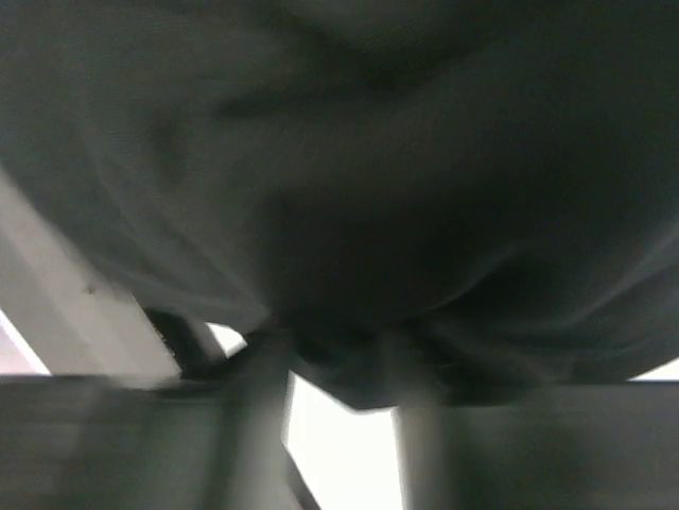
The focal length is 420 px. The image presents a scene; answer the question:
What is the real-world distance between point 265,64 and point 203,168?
4.8 cm

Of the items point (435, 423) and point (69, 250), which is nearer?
point (435, 423)

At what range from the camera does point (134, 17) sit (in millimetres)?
162

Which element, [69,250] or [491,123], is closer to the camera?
[491,123]

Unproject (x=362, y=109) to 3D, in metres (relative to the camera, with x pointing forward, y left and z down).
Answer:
(0.146, -0.006, -0.052)

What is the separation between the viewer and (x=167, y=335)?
10.01 inches

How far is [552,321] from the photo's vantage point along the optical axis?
0.514 ft

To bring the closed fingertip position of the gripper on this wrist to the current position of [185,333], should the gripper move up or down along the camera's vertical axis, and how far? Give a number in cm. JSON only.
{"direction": "down", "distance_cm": 2.9}

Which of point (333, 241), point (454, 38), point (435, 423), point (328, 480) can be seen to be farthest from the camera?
point (328, 480)

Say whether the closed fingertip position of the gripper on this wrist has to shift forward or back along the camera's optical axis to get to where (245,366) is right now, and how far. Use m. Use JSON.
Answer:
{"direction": "back", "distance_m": 0.062}

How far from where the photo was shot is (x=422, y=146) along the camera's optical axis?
5.61 inches

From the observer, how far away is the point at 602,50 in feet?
0.405

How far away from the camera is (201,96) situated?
6.61 inches

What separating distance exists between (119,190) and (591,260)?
20.4 centimetres

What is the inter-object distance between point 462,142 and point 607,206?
0.054m

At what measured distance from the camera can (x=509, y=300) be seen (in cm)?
15.5

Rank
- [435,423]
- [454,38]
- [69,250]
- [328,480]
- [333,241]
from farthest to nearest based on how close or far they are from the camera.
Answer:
1. [328,480]
2. [69,250]
3. [333,241]
4. [454,38]
5. [435,423]

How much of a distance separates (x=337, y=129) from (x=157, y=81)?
0.275 ft

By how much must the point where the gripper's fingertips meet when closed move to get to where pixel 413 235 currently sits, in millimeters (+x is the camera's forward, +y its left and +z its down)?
(1, -26, -25)

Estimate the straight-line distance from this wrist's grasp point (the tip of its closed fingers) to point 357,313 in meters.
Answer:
0.013

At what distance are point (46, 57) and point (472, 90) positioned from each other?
0.601 ft

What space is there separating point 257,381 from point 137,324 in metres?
0.212

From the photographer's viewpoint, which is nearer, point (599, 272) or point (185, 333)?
point (599, 272)

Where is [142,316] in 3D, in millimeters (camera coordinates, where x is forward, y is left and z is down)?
(252, 123, 35)

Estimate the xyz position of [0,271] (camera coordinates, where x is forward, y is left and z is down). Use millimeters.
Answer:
(267, 224, 9)

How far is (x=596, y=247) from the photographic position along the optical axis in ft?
0.474

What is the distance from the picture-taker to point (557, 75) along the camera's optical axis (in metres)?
0.128
